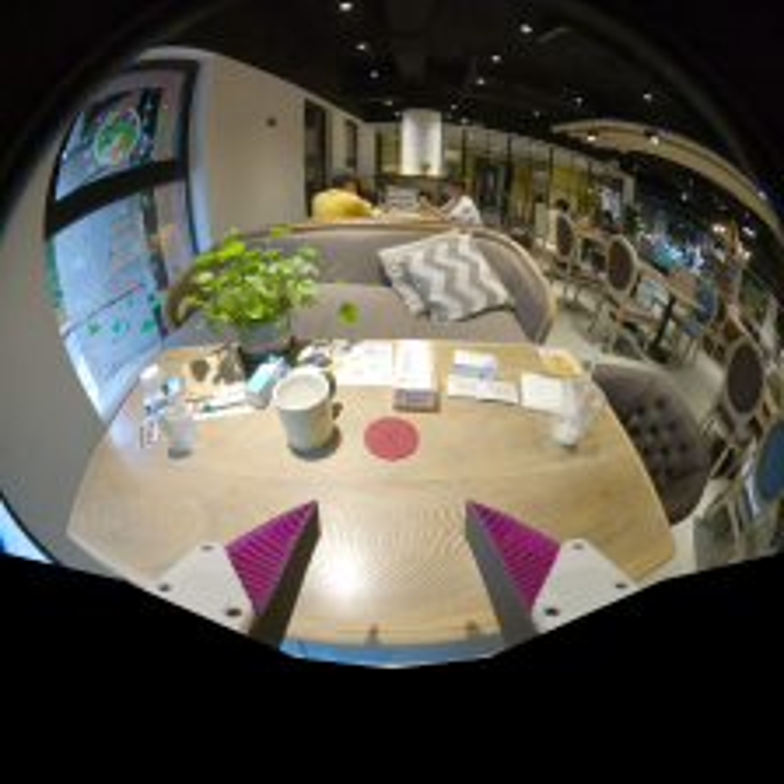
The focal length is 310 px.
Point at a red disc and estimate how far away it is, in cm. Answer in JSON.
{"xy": [386, 439], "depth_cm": 49.5}
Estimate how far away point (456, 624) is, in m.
0.270
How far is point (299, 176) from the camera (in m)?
2.663
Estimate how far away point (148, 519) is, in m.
0.334
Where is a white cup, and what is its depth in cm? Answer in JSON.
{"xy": [302, 397], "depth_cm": 47.9}
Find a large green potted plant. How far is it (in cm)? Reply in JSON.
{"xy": [253, 292], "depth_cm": 52.0}
